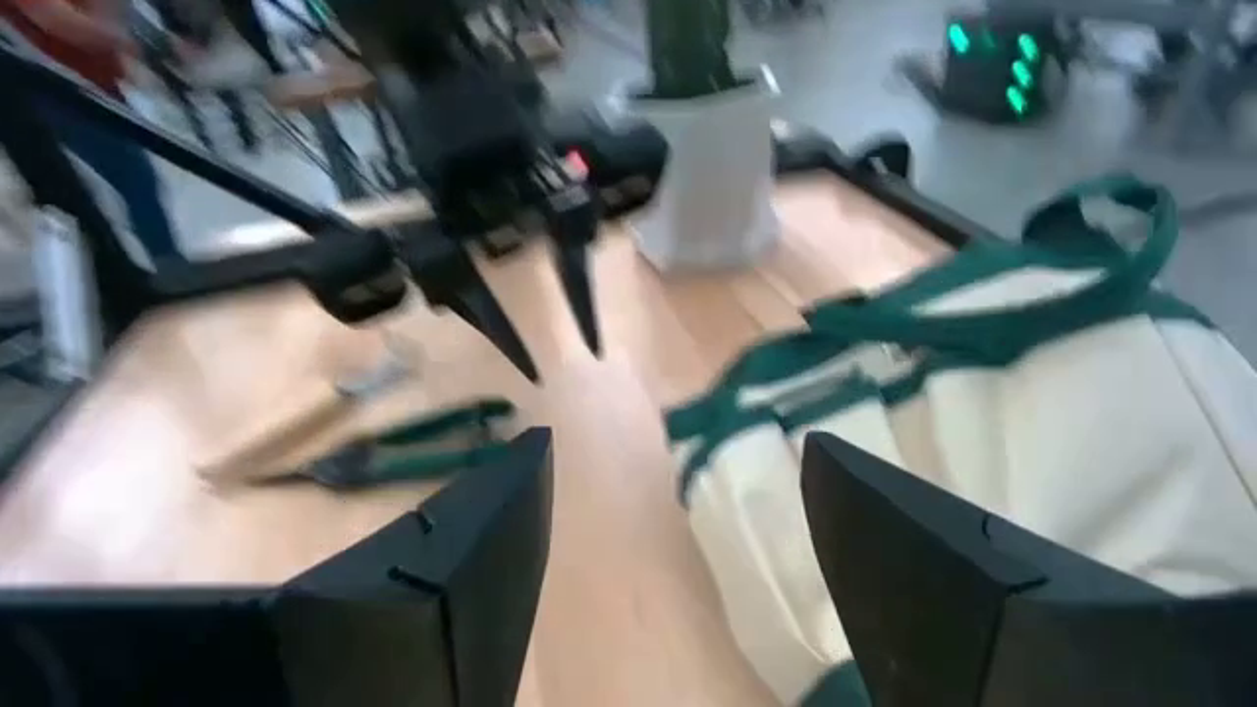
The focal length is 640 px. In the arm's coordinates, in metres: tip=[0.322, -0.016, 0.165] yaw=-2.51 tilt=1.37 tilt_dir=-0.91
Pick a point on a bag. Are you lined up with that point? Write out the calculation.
Bag: at (1024, 374)
Going straight down, the gripper lands: below the picture
Error right in the picture ≈ 0.116 m
Error up in the picture ≈ 0.096 m
Picture right, in the arm's axes = (cos(yaw), sin(yaw)) = (cos(-2.51), sin(-2.51)) = (-0.807, -0.590)
Picture up, in the arm's axes = (-sin(yaw), cos(yaw)) = (0.590, -0.807)
Move = error right · picture right + error up · picture up = 0.116 · (-0.807, -0.590) + 0.096 · (0.590, -0.807) = (-0.037, -0.146) m
Goal = tip + move = (0.322, -0.016) + (-0.037, -0.146) = (0.285, -0.162) m
Distance to move = √((-0.037)² + (-0.146)²) = 0.151 m
Lined up (within 0.02 m)? 0.151 ≥ 0.02, so no
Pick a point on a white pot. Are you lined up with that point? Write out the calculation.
White pot: at (704, 228)
Going straight down, the gripper lands: below the picture
Error right in the picture ≈ 0.033 m
Error up in the picture ≈ 0.404 m
Picture right, in the arm's axes = (cos(yaw), sin(yaw)) = (cos(-2.51), sin(-2.51)) = (-0.807, -0.590)
Picture up, in the arm's axes = (-sin(yaw), cos(yaw)) = (0.590, -0.807)
Move = error right · picture right + error up · picture up = 0.033 · (-0.807, -0.590) + 0.404 · (0.590, -0.807) = (0.212, -0.345) m
Goal = tip + move = (0.322, -0.016) + (0.212, -0.345) = (0.534, -0.361) m
Distance to move = √(0.212² + (-0.345)²) = 0.405 m
Lined up (within 0.02 m)? 0.405 ≥ 0.02, so no
